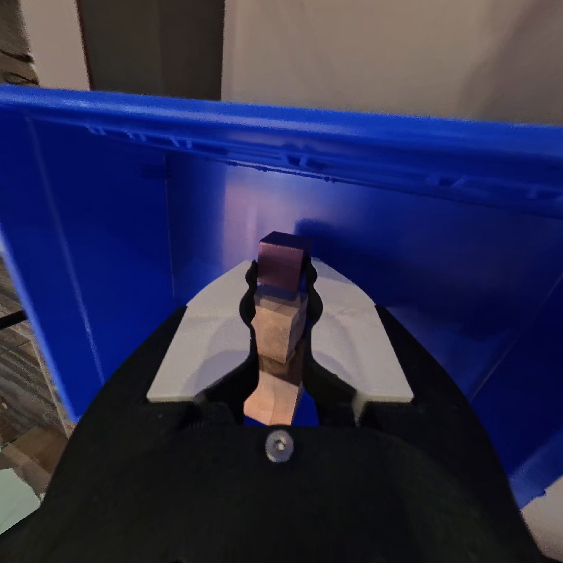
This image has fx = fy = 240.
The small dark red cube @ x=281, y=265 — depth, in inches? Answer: 5.2
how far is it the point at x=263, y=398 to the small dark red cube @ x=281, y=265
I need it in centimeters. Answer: 9.9
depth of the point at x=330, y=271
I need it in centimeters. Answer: 11.4
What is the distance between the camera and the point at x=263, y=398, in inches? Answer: 6.5
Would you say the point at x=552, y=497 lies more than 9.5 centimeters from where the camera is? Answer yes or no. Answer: Yes.
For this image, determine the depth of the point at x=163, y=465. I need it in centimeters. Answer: 4.6
